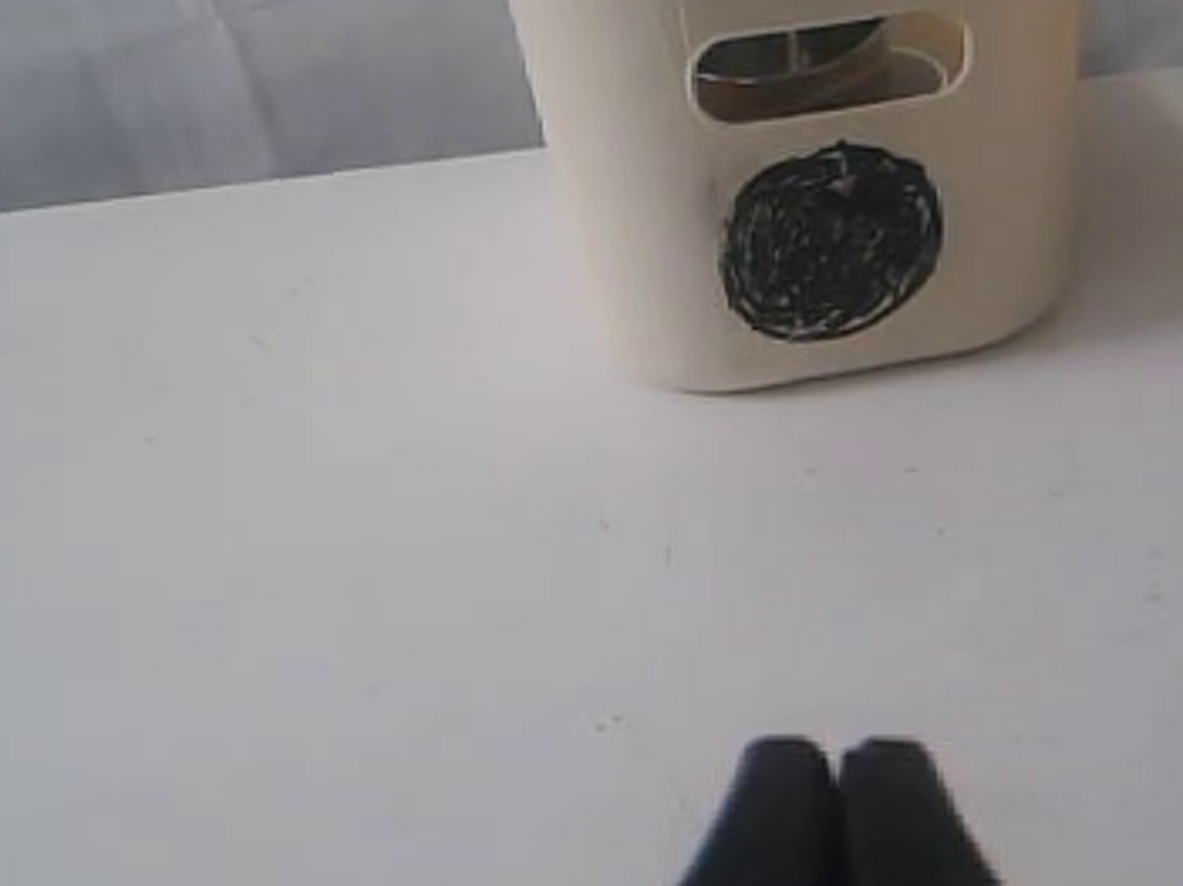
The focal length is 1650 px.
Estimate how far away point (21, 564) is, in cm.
48.4
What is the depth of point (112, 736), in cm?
41.4
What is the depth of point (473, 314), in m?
0.592
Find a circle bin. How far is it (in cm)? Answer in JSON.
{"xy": [776, 237], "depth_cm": 48.6}
